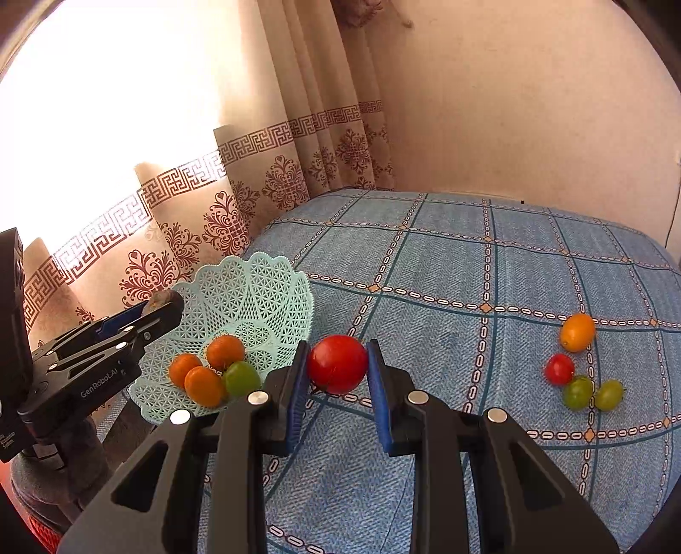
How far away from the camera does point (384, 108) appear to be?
35.08 inches

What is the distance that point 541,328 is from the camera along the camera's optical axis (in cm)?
20.2

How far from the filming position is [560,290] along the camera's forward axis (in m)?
0.222

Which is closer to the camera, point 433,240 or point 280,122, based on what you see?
point 433,240

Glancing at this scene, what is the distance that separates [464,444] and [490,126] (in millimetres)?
1072

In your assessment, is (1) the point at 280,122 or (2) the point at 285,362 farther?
(1) the point at 280,122

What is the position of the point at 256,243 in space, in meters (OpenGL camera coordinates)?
(-0.137, 0.062, -0.422)

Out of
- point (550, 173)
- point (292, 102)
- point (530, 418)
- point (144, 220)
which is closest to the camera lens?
point (530, 418)

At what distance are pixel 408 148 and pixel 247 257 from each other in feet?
2.887

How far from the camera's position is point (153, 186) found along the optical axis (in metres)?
0.350

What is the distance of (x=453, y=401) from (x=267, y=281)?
0.755 feet

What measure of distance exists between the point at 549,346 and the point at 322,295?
9.94 inches

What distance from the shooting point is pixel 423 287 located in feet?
0.915

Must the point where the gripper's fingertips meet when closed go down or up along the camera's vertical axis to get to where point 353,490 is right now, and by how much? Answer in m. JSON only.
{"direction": "down", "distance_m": 0.113}

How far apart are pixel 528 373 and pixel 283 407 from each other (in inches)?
8.39

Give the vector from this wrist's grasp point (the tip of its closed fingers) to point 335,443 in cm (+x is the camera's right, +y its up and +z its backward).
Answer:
(-0.3, -8.7, -4.3)

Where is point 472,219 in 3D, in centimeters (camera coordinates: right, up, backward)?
(21.2, 9.7, -36.7)

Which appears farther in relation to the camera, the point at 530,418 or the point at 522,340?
the point at 522,340

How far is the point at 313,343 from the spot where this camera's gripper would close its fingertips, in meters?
0.127

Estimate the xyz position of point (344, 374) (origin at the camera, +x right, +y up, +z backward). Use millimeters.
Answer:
(3, -40, -109)

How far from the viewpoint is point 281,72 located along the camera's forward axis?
0.430 m

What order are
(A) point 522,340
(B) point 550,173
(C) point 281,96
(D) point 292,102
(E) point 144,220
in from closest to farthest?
(A) point 522,340 → (E) point 144,220 → (C) point 281,96 → (D) point 292,102 → (B) point 550,173

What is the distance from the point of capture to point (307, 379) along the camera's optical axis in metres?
0.107

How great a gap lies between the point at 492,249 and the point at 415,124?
83.2 cm

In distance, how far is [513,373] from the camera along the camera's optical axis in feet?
0.590

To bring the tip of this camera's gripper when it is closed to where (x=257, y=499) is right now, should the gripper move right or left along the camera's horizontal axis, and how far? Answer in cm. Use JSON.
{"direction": "left", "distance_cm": 2.0}

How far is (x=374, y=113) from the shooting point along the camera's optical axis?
2.852ft
